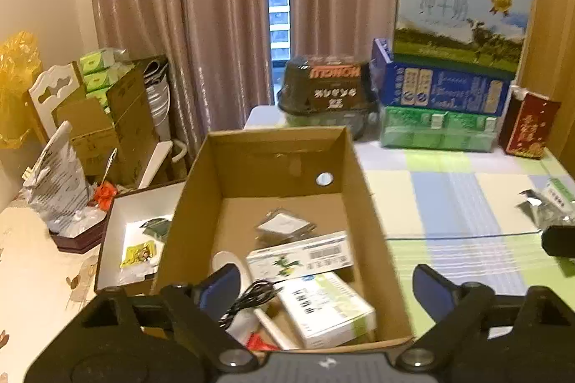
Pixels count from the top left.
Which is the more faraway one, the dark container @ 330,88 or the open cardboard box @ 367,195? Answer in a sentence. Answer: Looking at the dark container @ 330,88 and the open cardboard box @ 367,195, the one further back is the dark container.
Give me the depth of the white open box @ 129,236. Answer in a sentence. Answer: From where the picture was taken, the white open box @ 129,236 is about 77.5 cm away.
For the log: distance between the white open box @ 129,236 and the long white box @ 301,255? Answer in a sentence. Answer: As the crow flies, the white open box @ 129,236 to the long white box @ 301,255 is 68.2 cm.
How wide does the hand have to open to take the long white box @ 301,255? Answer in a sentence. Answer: For the long white box @ 301,255, the width is 4.4 cm.
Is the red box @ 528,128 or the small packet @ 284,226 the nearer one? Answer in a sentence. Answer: Of the red box @ 528,128 and the small packet @ 284,226, the camera is closer to the small packet.
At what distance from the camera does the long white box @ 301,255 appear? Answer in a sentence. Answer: Relative to the camera, the long white box @ 301,255 sits at a depth of 36.9 cm.
